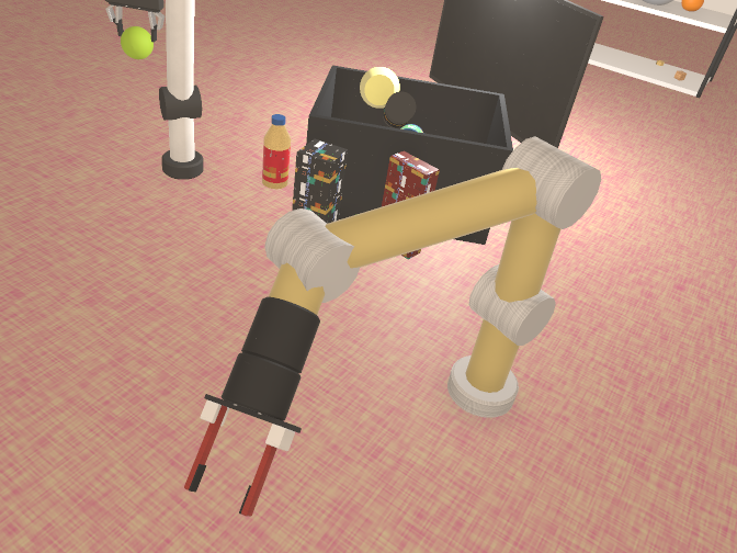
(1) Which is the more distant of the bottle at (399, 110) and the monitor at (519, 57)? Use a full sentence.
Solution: Looking at the bottle at (399, 110) and the monitor at (519, 57), the one further back is the monitor.
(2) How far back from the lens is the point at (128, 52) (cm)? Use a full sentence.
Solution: The distance between the camera and the point at (128, 52) comes out to 166 cm.
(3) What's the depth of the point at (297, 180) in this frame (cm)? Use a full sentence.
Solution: The depth of the point at (297, 180) is 121 cm.
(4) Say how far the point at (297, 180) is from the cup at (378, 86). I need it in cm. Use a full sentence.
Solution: distance from the point at (297, 180) to the cup at (378, 86) is roughly 32 cm
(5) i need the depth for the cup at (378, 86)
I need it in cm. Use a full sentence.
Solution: The cup at (378, 86) sits 138 cm from the camera.
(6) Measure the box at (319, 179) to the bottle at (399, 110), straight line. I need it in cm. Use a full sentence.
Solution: Measured point to point, the box at (319, 179) and the bottle at (399, 110) are 23 cm apart.
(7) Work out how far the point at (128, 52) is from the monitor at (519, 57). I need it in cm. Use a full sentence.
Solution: distance from the point at (128, 52) to the monitor at (519, 57) is roughly 99 cm
